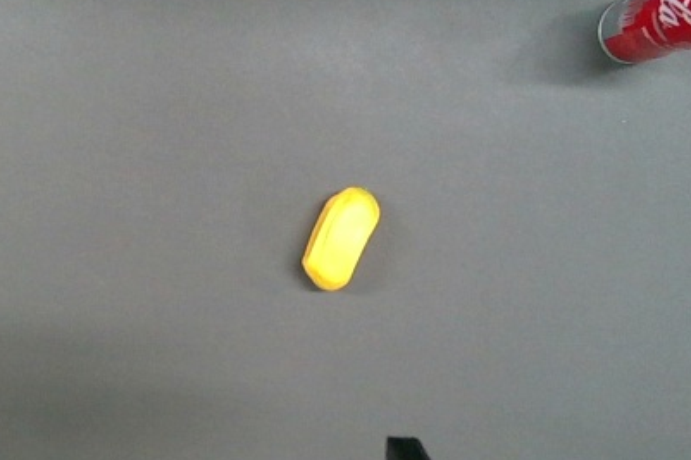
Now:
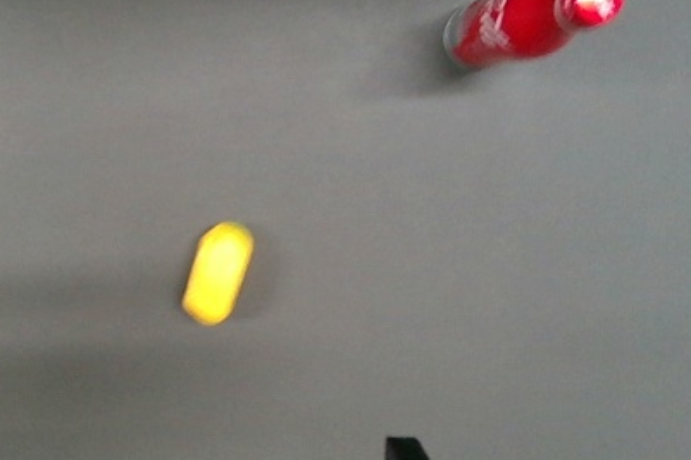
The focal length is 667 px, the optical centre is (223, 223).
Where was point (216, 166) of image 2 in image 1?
[350, 130]
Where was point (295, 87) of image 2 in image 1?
[441, 60]
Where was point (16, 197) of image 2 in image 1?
[142, 137]
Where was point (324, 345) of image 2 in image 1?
[436, 331]
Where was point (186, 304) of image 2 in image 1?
[307, 265]
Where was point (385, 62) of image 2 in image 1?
[534, 47]
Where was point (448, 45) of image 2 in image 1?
[603, 36]
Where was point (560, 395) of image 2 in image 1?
[676, 417]
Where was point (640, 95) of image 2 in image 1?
out of view
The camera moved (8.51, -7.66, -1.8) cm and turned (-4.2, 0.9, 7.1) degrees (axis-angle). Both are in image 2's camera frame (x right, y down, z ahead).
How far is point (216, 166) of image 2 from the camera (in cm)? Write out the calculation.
Same point in image 1: (350, 130)
Lens distortion: small
Corrected for the turn = (350, 130) rotated by (4.2, -0.9, -7.1) degrees = (325, 65)
Shift in x = 325 - 216 = 109 px
Pixels from centre = 325 - 223 = 102 px
Depth = (focal length * move right - pixels from centre * move ahead) / shift = (667 * 8.51 - 102 * (-1.8)) / 109 = (5676.17 - (-183.6)) / 109 = 5859.77 / 109 = 53.8 cm
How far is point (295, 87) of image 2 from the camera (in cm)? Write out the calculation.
Same point in image 1: (441, 60)
Lens distortion: small
Corrected for the turn = (441, 60) rotated by (4.2, -0.9, -7.1) degrees = (409, -18)
Shift in x = 409 - 295 = 114 px
Pixels from centre = 409 - 223 = 186 px
Depth = (focal length * move right - pixels from centre * move ahead) / shift = (667 * 8.51 - 186 * (-1.8)) / 114 = (5676.17 - (-334.8)) / 114 = 6010.97 / 114 = 52.7 cm
